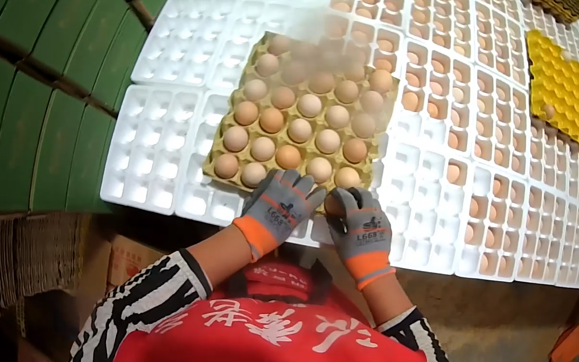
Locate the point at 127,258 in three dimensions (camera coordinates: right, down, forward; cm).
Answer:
(-46.3, 20.4, 72.0)

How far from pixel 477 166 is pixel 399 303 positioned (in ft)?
1.175

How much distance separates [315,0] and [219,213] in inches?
19.83

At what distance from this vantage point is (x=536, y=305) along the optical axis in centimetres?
137.4

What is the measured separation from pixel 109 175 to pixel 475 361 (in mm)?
1954

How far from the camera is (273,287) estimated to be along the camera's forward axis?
0.412 meters

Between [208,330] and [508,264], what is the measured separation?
64.5cm

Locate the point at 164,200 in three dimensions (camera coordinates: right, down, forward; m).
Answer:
(-0.248, 0.034, 0.547)

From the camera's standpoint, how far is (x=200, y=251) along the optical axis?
36.4 centimetres

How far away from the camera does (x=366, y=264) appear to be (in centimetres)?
40.0

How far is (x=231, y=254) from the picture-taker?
1.216ft

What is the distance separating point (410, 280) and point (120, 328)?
1.277 m

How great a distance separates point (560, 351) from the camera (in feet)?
4.207

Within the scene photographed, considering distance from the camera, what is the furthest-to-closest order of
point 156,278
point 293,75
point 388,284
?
1. point 293,75
2. point 388,284
3. point 156,278

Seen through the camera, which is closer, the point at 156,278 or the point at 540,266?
the point at 156,278

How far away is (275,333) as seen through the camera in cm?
25.5

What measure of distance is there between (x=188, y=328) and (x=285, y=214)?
0.200m

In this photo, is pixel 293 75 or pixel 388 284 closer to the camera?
pixel 388 284

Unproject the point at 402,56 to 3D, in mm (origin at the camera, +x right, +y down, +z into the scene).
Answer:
(230, -269, 553)

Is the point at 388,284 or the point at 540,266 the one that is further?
the point at 540,266

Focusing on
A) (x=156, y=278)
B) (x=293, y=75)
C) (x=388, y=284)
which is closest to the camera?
(x=156, y=278)

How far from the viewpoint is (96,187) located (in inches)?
19.96

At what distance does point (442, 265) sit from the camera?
508 millimetres
